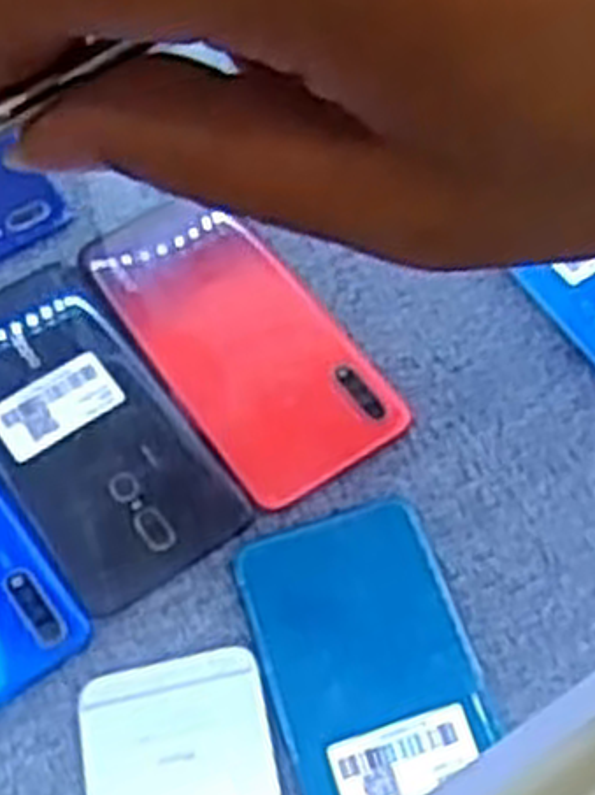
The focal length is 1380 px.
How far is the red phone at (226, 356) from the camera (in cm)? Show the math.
Edge pixels: (144, 213), (344, 472)
Real size parallel to the image plane ≈ 13.8 cm
Size in pixels = √((344 − 144)² + (472 − 213)²) = 327 px
Distance = focal length × real size ÷ size in pixels = 1380 × 13.8 ÷ 327 = 58.2 cm
